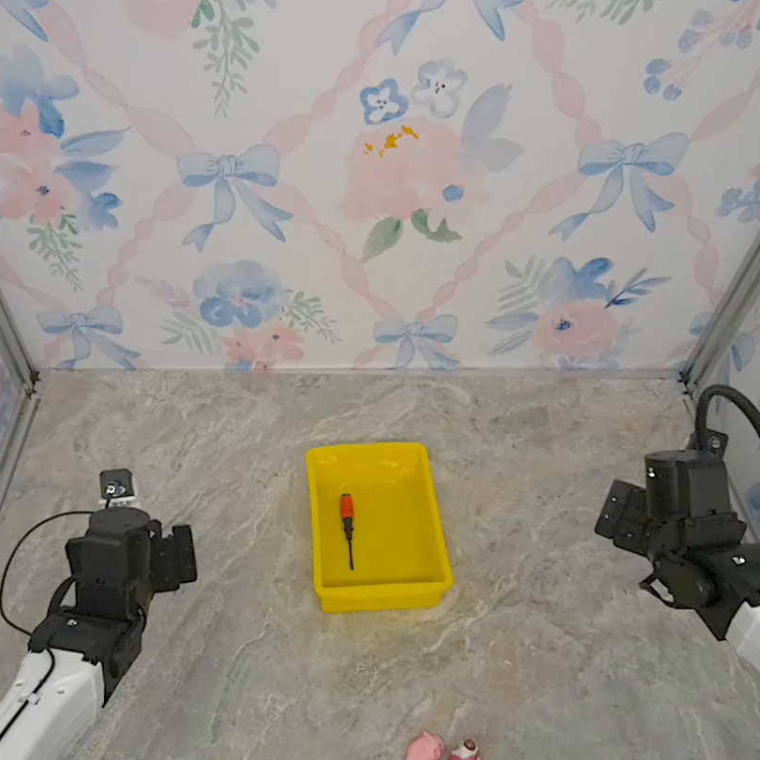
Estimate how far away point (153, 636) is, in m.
0.929
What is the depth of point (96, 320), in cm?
117.7
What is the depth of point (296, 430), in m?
1.150
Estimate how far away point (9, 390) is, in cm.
123.8
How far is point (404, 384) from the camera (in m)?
1.217
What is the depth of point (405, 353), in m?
1.232
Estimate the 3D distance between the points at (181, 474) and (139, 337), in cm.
27.6
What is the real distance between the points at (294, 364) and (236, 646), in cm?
52.7
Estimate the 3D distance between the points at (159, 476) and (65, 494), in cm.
14.4
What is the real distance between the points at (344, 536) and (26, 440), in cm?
54.8
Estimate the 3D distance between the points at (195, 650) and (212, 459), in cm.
31.6
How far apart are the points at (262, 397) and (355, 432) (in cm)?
17.2
